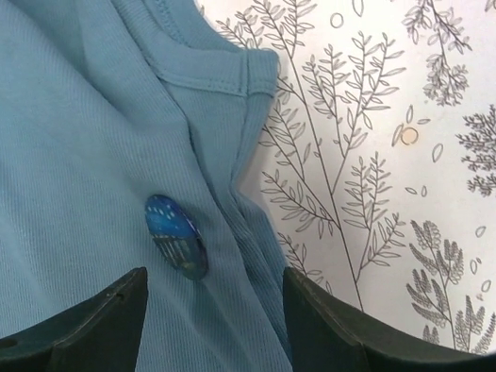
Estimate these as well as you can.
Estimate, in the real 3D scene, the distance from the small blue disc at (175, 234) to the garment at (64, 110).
Roughly 3 in.
